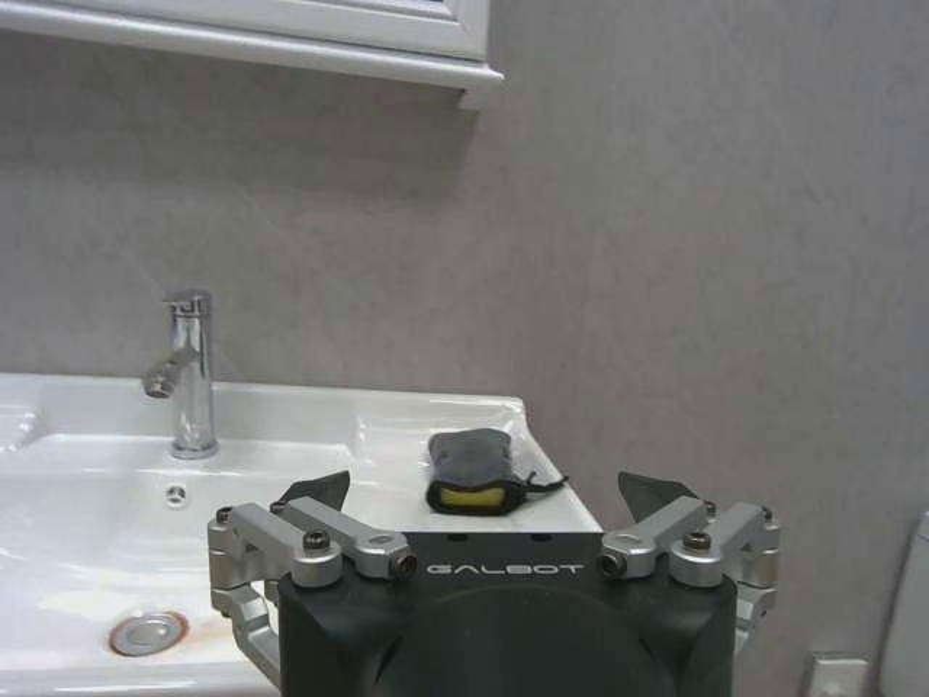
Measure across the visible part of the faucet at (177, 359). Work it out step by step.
Real size: about 19.1 cm
Edges: (175, 294), (181, 458)
Size in pixels = sqrt((181 - 175)^2 + (458 - 294)^2) = 164 px
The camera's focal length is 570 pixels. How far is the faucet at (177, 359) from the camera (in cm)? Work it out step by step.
Depth = focal length * real size / size in pixels = 570 * 19.1 / 164 = 66.4 cm
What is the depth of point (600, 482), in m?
0.830
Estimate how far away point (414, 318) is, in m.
0.746
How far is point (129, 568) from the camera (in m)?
0.597
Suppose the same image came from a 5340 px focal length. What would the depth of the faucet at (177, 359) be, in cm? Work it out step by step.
Depth = focal length * real size / size in pixels = 5340 * 19.1 / 164 = 621.9 cm
